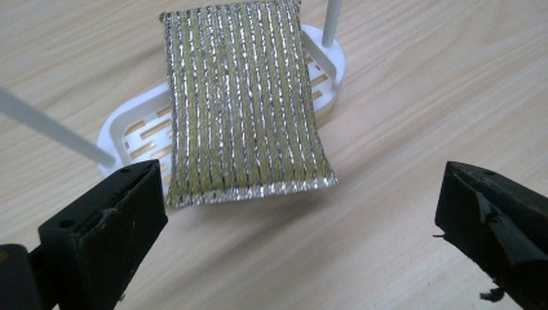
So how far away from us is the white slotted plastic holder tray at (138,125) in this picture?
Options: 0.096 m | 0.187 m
0.187 m
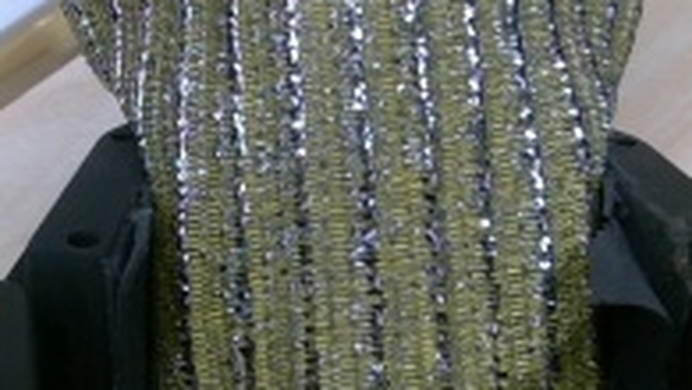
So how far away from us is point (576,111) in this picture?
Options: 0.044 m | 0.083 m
0.083 m
